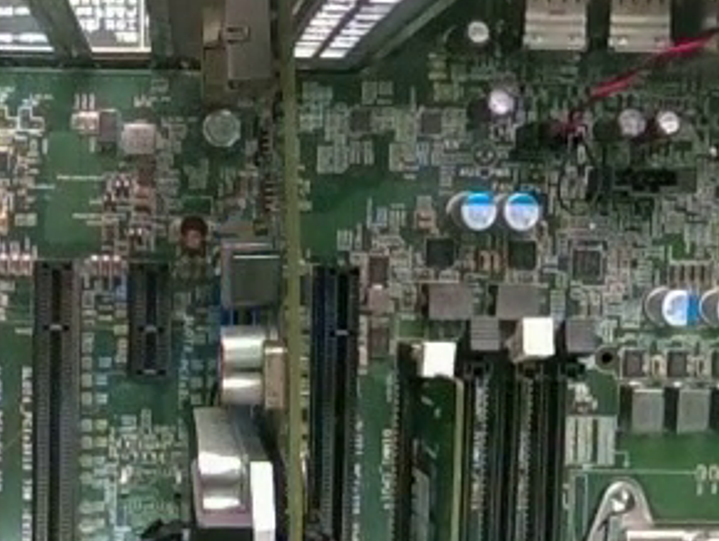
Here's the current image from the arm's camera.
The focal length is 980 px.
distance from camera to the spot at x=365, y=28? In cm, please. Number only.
17.6
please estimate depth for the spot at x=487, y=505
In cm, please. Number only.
22.8
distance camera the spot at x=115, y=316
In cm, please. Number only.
21.3
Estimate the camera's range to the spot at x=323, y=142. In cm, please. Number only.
22.0
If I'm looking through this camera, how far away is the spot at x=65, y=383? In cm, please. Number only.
20.9
